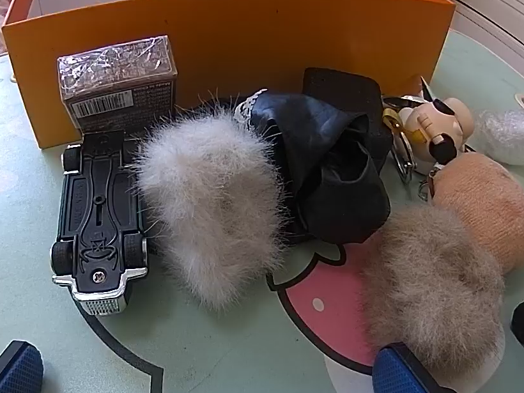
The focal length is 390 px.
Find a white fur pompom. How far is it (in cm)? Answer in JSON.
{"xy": [209, 183], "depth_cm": 10.2}
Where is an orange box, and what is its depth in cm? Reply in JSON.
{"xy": [252, 12], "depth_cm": 14.9}
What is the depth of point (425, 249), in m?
0.103
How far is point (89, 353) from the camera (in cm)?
11.5
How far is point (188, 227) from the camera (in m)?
0.104
